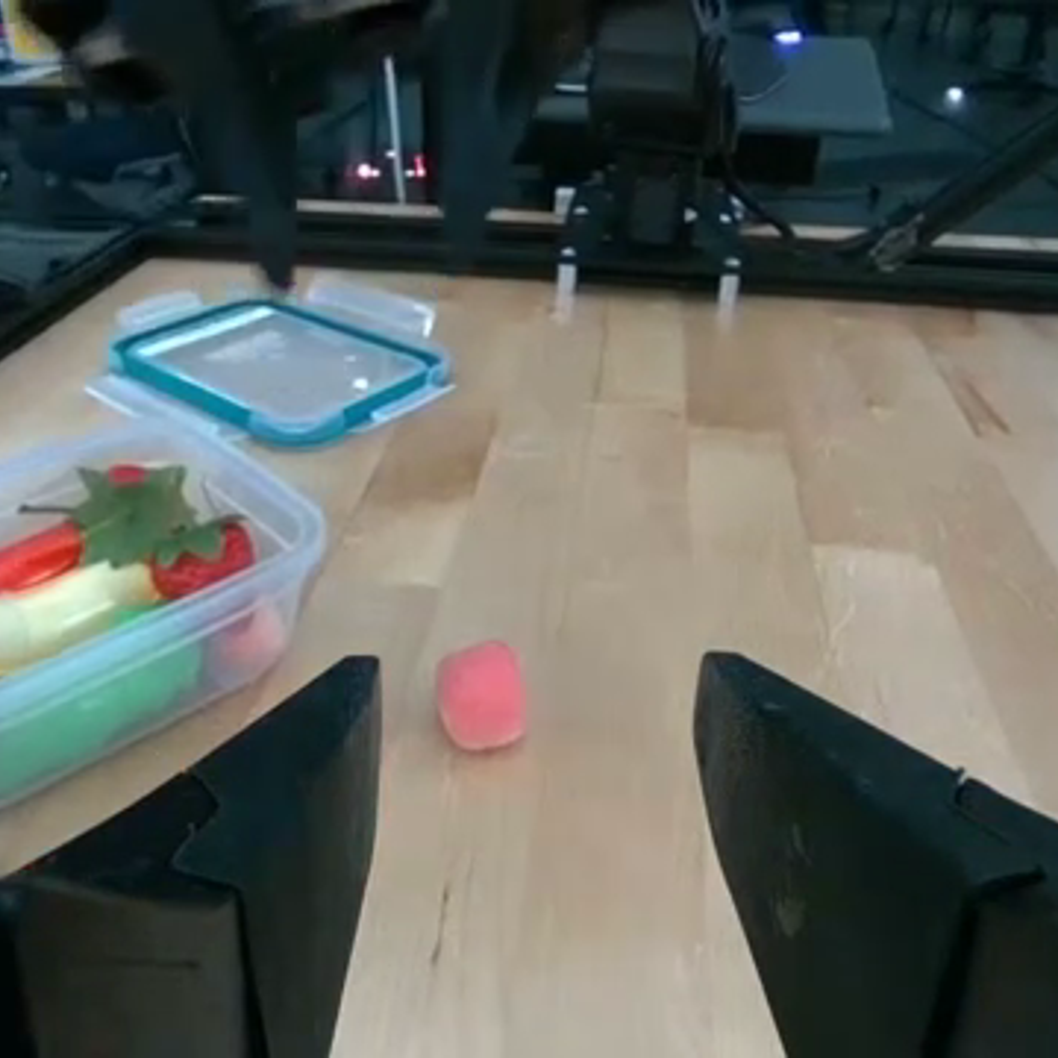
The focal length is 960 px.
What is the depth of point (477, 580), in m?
0.36
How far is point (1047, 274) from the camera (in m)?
0.62
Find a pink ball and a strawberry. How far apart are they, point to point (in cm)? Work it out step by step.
Pink ball: pixel (480, 674), depth ≈ 28.3 cm
Strawberry: pixel (207, 553), depth ≈ 29.3 cm
Gap in the image plane ≈ 9.1 cm
Depth gap = 29.3 - 28.3 = 1.0 cm
Distance = √(gap in the image plane² + depth gap²) = √(9.1² + 1.0²) = 9.2 cm
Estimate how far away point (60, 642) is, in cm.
29.0
